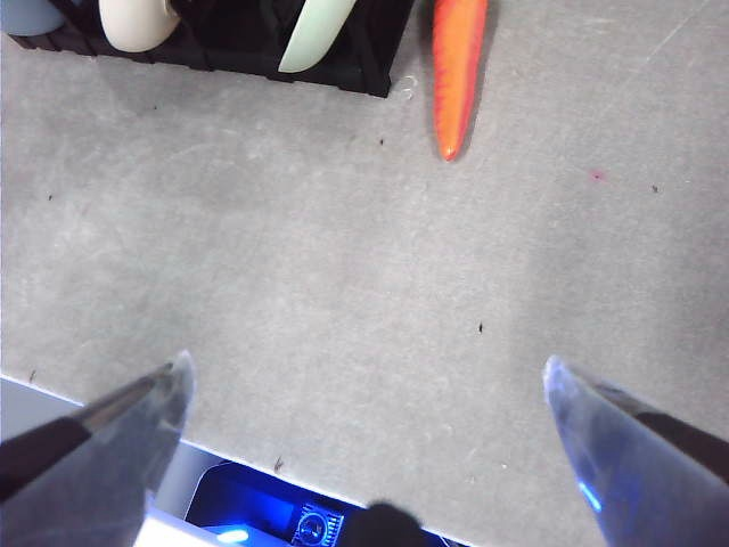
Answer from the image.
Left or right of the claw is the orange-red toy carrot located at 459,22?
Right.
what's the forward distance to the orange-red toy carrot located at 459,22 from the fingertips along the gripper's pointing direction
0.302 meters.
